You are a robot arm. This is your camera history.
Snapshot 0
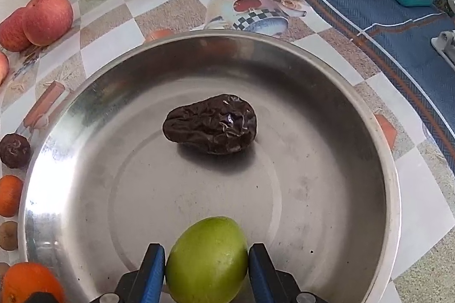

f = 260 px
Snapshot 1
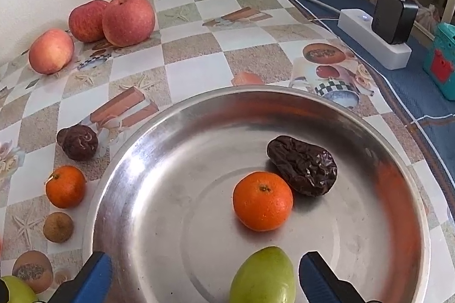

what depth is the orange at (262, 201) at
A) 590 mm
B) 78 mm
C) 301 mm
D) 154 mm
D) 154 mm
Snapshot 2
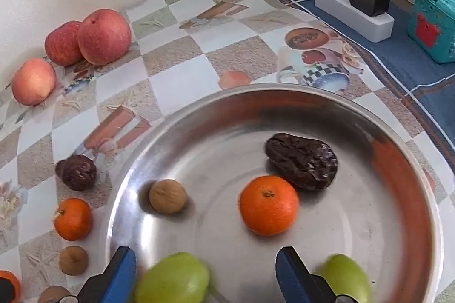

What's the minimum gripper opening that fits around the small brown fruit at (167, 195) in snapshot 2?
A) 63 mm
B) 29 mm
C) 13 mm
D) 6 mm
B) 29 mm
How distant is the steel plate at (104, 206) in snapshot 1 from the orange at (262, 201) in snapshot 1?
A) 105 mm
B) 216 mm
A) 105 mm
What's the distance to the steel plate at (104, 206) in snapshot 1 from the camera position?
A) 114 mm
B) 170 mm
B) 170 mm
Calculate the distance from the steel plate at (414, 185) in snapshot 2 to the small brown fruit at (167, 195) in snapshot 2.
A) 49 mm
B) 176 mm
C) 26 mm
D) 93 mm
B) 176 mm
